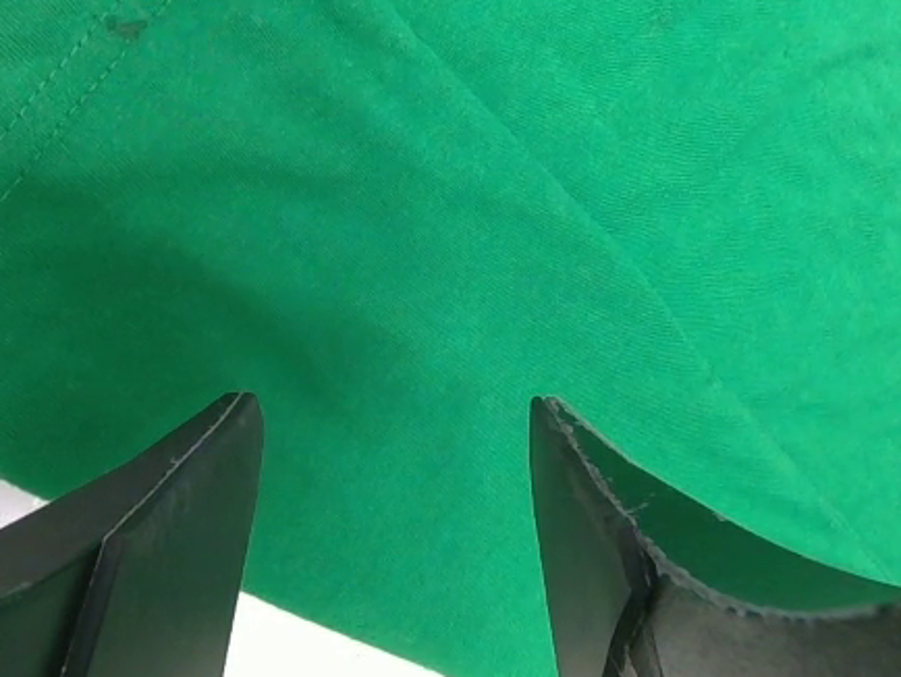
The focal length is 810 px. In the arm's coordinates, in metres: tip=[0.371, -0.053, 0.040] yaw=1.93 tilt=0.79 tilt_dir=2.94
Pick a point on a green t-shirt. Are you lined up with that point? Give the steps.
Green t-shirt: at (590, 86)
Spot straight below the gripper: (331, 368)
Offset right in the image ≈ 0.067 m
Offset up in the image ≈ 0.060 m
Image right, in the arm's axes = (cos(yaw), sin(yaw)) = (cos(1.93), sin(1.93)) = (-0.352, 0.936)
Image up, in the arm's axes = (-sin(yaw), cos(yaw)) = (-0.936, -0.352)
Move = offset right · image right + offset up · image up = 0.067 · (-0.352, 0.936) + 0.060 · (-0.936, -0.352) = (-0.080, 0.042) m
Goal = tip + move = (0.371, -0.053) + (-0.080, 0.042) = (0.291, -0.011) m
Distance to move = √((-0.080)² + 0.042²) = 0.090 m
Lined up (within 0.02 m)? 0.090 ≥ 0.02, so no
